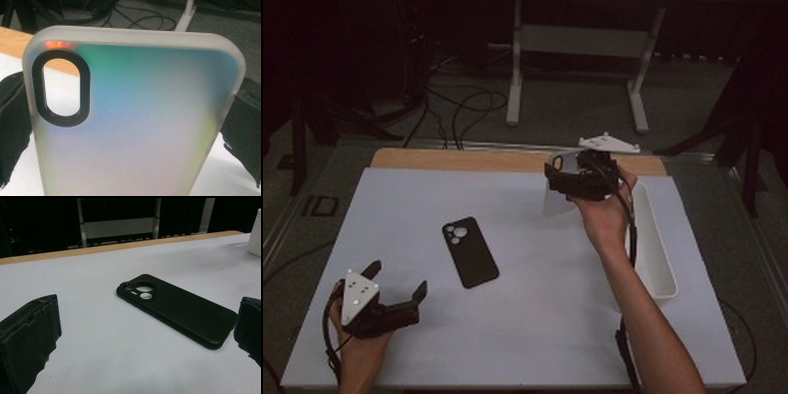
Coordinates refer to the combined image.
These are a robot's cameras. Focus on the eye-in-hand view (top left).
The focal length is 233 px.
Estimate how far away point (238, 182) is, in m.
0.270
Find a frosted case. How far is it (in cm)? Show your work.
Position in the image: (130, 120)
Opposite edges: (30, 113), (227, 113)
Apparent size = 227 - 30 = 197 px
True size ≈ 6.7 cm
Depth = focal length * true size / apparent size = 233 * 6.7 / 197 = 7.9 cm
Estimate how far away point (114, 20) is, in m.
1.707
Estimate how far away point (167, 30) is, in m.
1.582
